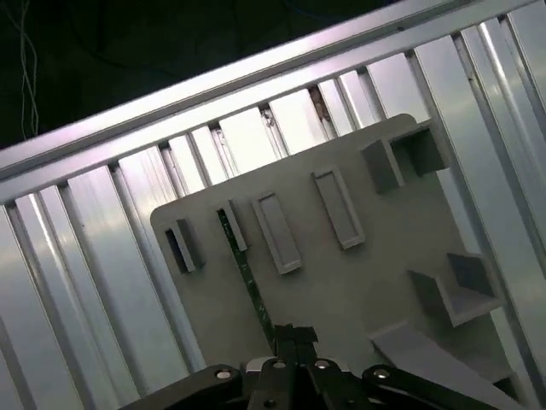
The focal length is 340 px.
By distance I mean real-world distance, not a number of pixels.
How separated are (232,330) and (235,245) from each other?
0.07 m

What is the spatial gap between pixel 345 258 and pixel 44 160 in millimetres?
233

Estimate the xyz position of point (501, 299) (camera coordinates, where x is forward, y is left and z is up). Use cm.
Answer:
(20.9, -14.4, -5.6)

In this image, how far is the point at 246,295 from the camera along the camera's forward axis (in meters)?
0.24

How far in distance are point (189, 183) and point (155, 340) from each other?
11.8 centimetres

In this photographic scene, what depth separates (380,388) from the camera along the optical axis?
0.10 metres

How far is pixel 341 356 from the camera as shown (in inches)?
9.63

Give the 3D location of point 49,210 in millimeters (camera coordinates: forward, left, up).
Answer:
(246, 164, 0)

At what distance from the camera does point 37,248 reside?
24.5 cm

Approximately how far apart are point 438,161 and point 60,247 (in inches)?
10.63

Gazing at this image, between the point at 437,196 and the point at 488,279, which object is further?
the point at 437,196

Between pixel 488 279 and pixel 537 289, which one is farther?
pixel 537 289

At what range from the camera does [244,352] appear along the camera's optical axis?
9.51 inches

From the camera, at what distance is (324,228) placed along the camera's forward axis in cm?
24.4

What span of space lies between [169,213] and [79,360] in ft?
0.42

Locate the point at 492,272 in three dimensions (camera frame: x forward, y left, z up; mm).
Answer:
(210, -139, -39)

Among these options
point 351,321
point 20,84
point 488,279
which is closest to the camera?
point 488,279

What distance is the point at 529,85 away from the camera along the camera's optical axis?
0.857 ft

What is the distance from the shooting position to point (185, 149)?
25.0cm

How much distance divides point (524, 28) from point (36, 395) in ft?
1.50

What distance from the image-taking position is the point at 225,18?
108.1cm

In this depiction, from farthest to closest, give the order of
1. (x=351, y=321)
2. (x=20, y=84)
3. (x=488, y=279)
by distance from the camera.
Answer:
(x=20, y=84)
(x=351, y=321)
(x=488, y=279)

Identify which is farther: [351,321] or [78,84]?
[78,84]
